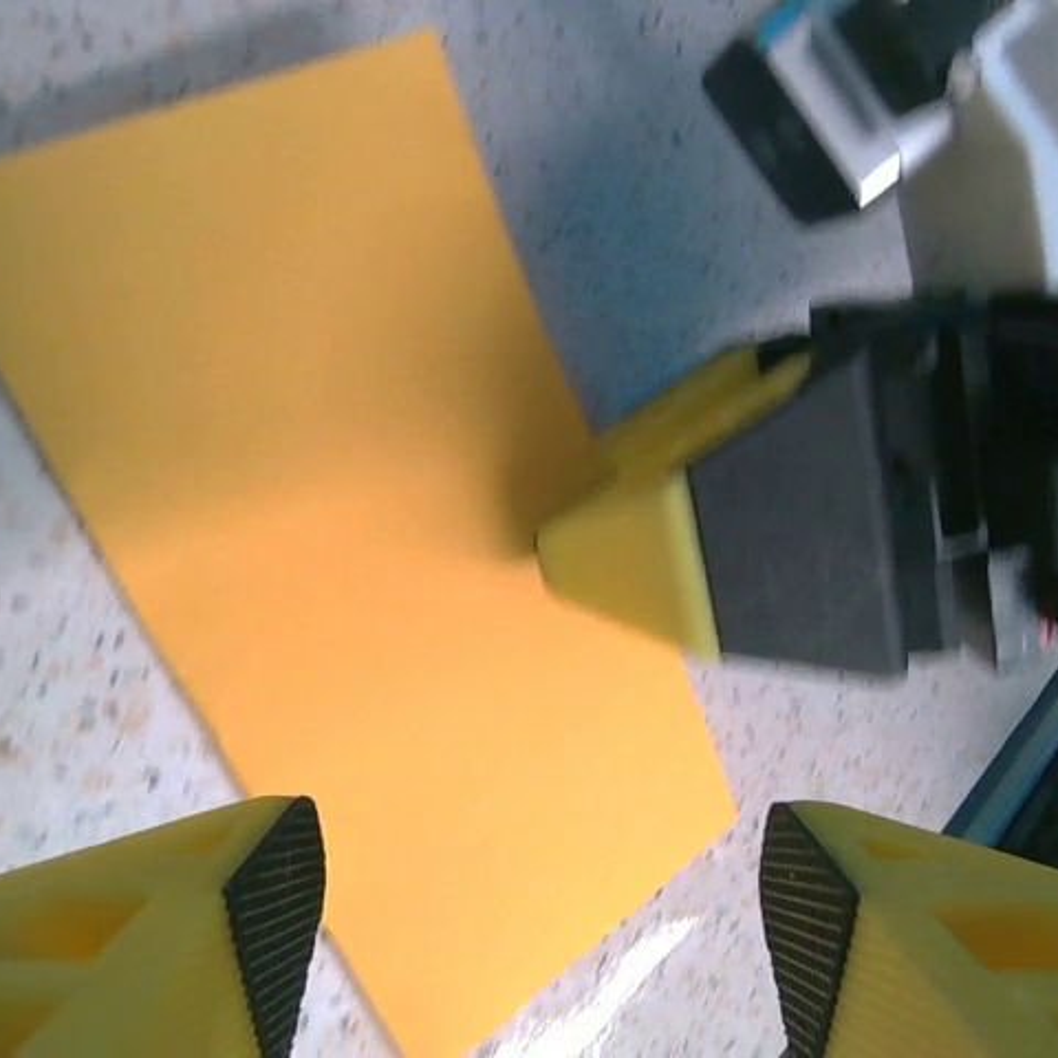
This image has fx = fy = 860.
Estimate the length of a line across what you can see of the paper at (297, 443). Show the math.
Actual size ~ 21.2 cm
Opposite edges: (165, 110), (519, 1005)
Apparent size = sqrt((519 - 165)**2 + (1005 - 110)**2) = 962 px
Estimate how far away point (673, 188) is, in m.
0.253
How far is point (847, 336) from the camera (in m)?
0.154
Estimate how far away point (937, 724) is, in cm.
35.9
